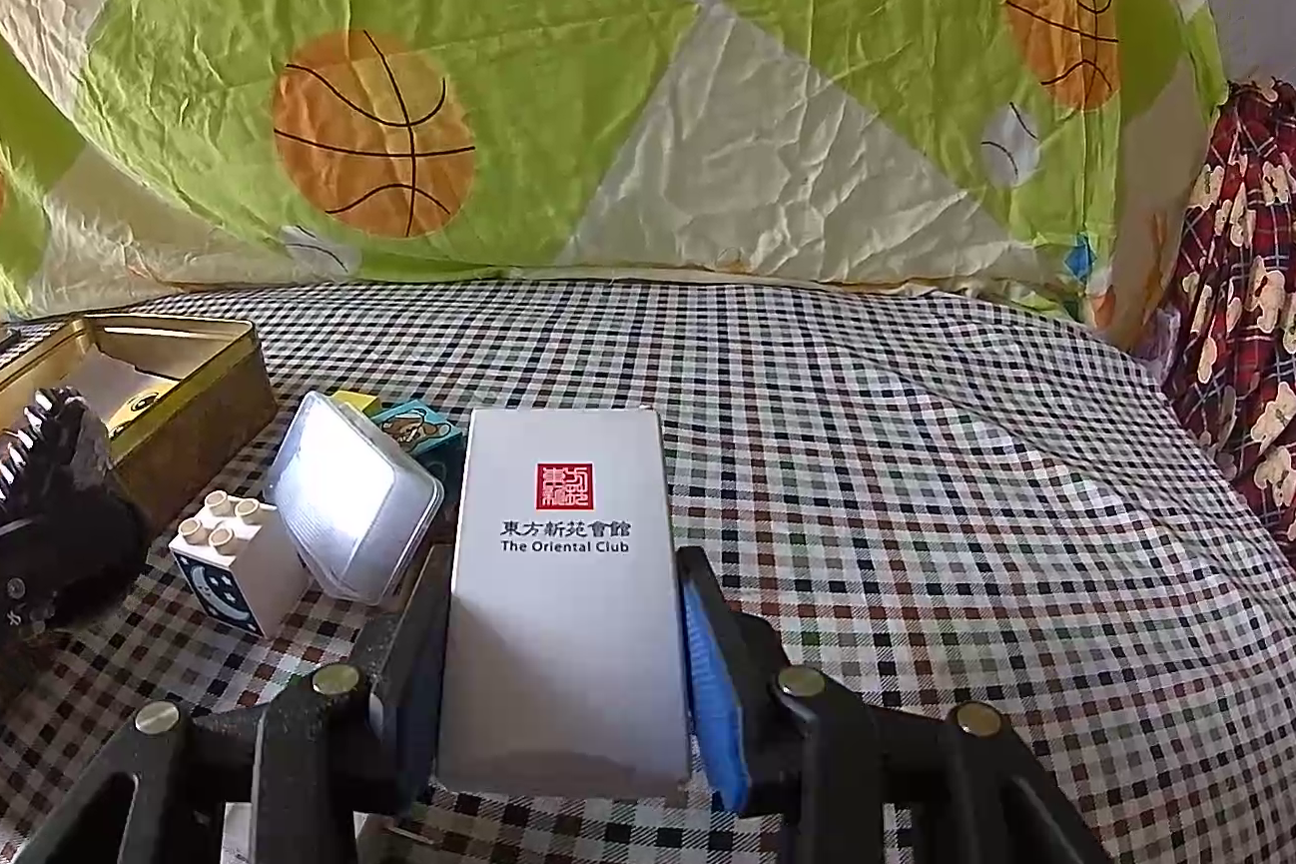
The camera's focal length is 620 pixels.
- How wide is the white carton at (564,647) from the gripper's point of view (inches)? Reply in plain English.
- The width across the white carton at (564,647) works out to 1.6 inches.
